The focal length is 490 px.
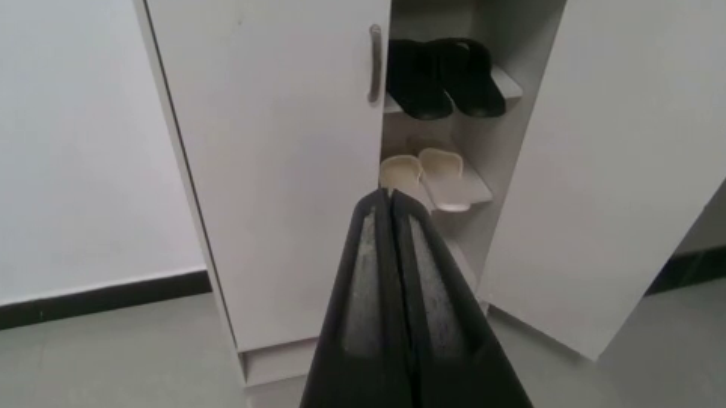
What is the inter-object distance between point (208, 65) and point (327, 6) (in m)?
0.133

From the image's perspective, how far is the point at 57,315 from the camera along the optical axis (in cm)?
103.8

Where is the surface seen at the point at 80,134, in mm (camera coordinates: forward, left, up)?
(804, 466, 114)

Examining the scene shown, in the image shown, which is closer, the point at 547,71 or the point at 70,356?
the point at 547,71

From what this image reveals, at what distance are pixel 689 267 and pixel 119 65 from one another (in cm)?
127.1

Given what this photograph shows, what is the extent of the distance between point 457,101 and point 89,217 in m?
0.700

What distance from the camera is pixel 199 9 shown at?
0.464 m

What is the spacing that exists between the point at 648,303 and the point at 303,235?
918mm

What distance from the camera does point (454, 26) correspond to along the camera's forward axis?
2.883 ft

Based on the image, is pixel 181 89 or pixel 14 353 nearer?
pixel 181 89

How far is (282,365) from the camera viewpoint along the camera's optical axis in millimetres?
974

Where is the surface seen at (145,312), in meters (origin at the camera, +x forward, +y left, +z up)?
(1.072, 0.484, -0.241)

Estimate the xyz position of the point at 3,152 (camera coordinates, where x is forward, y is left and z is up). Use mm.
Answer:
(790, 587, 84)

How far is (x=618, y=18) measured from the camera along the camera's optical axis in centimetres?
58.5

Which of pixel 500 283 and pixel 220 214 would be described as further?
pixel 500 283

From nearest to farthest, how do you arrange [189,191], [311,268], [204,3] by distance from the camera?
[204,3] < [189,191] < [311,268]

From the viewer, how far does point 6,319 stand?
100.6 cm

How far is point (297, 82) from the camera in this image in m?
0.547

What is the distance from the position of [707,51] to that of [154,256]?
38.63 inches

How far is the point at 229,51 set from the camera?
0.498m

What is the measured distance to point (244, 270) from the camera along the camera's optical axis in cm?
71.4

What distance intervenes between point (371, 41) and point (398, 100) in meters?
0.161

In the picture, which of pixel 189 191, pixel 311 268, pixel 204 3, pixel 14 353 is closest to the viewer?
pixel 204 3
